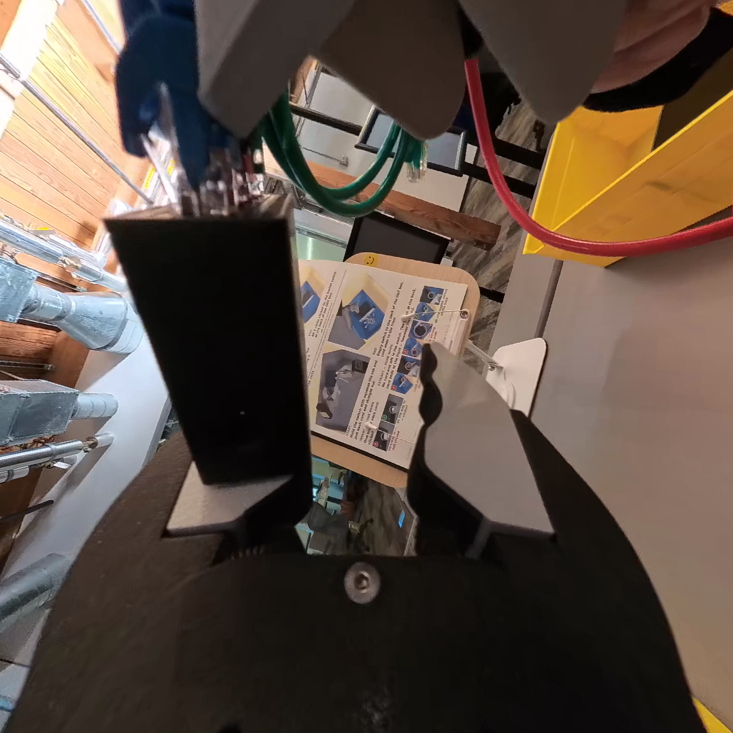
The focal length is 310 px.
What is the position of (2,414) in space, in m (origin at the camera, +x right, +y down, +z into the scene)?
(-2.025, 0.269, 1.713)

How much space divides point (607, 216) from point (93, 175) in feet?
11.852

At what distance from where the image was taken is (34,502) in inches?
100.09

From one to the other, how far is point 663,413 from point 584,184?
321 millimetres

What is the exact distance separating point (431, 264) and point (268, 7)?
1.584ft

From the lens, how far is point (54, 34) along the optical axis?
1.989 metres

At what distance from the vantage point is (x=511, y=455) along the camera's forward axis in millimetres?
77

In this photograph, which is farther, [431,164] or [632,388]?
[431,164]

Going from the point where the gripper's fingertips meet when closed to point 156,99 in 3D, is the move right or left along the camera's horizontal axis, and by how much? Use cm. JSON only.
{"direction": "left", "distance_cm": 2.6}

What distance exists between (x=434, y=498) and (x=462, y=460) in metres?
0.012

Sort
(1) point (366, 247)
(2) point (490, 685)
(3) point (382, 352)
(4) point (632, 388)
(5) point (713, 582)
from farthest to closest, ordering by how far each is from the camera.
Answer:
1. (1) point (366, 247)
2. (3) point (382, 352)
3. (4) point (632, 388)
4. (5) point (713, 582)
5. (2) point (490, 685)

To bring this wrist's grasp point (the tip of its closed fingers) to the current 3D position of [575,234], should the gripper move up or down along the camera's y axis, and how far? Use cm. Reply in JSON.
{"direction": "up", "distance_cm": 13.9}

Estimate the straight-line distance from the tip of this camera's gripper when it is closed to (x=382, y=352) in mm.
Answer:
336

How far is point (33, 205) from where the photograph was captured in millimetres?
2175

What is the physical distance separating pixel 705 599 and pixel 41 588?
144.43 inches

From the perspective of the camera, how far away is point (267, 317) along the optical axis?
0.052 m

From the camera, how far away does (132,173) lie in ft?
9.133

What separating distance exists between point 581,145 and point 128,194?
361.6 cm

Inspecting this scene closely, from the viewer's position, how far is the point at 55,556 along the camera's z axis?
8.158ft

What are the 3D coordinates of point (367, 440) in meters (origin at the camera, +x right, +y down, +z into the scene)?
(0.002, 0.111, 0.461)

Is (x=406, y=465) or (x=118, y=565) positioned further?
(x=406, y=465)

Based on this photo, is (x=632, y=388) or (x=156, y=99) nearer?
(x=156, y=99)

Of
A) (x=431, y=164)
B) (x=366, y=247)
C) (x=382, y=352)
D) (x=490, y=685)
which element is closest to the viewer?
(x=490, y=685)

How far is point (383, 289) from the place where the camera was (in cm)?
49.5

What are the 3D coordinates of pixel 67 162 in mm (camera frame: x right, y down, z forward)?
(-2237, -1528, 2302)

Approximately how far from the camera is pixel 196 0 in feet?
0.115

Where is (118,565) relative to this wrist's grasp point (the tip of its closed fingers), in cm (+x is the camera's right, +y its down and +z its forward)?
(-4.3, 4.4, -9.0)
